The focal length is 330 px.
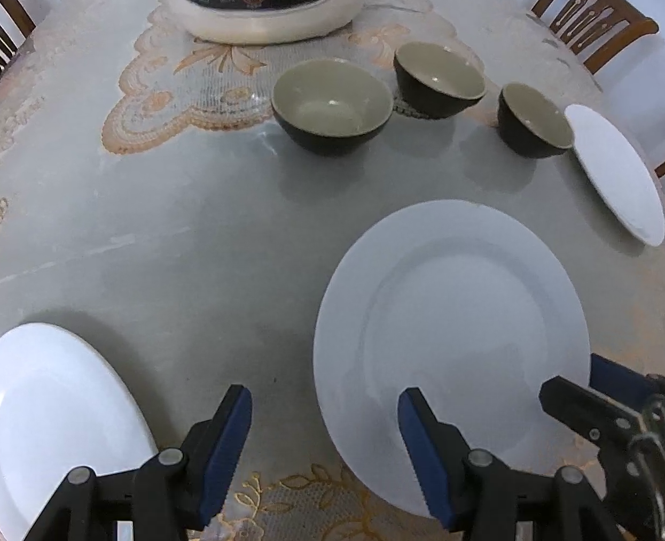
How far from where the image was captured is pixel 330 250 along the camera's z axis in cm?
15.1

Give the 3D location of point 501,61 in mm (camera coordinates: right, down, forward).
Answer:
(163, -208, 239)

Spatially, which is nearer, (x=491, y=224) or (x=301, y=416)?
(x=301, y=416)

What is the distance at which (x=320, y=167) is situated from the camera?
166 millimetres

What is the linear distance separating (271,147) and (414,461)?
161 mm

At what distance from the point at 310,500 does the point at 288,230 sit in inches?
4.81

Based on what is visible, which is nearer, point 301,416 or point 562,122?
point 301,416

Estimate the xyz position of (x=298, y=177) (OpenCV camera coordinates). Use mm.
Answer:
(-17, -48, 163)

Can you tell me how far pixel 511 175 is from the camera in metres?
0.184

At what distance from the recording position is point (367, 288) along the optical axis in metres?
0.134

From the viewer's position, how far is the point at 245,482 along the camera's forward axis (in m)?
0.113

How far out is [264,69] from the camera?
191 millimetres

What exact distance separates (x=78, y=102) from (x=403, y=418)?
30.1 centimetres

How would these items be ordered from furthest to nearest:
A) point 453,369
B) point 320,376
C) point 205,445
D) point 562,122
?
1. point 562,122
2. point 453,369
3. point 320,376
4. point 205,445

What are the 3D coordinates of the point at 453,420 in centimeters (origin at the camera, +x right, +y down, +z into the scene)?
(5.5, 6.5, 12.7)

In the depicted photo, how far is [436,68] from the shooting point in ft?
0.606

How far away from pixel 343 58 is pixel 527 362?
22.8cm

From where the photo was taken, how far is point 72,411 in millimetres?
103

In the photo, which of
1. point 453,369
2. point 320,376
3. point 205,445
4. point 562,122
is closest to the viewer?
point 205,445

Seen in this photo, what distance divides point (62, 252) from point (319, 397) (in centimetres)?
15.9

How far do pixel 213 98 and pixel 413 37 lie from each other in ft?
0.593

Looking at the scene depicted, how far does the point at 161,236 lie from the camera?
0.475ft

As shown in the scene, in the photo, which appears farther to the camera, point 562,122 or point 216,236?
point 562,122
